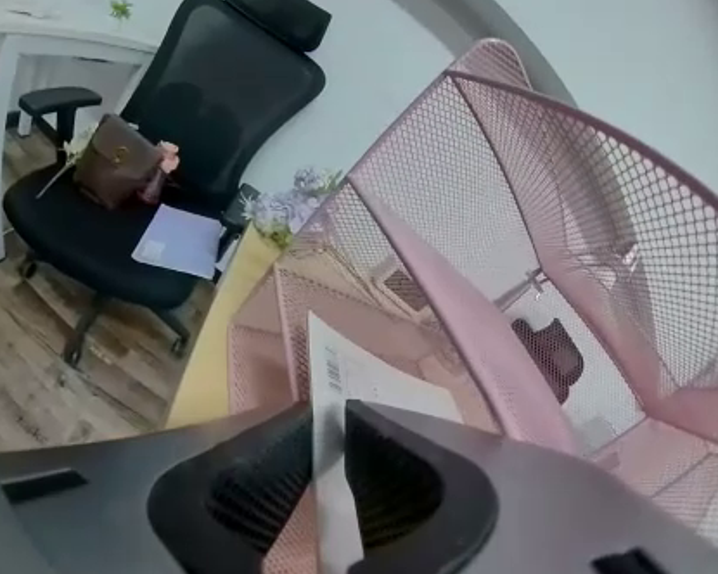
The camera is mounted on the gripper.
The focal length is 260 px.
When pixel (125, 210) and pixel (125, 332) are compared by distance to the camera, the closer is pixel (125, 210).
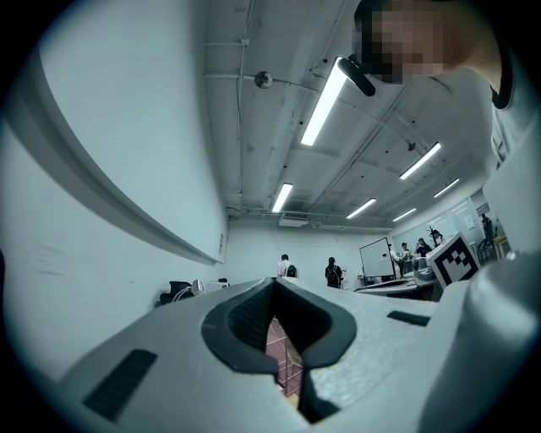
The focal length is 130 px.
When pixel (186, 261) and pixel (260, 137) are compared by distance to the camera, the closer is pixel (186, 261).
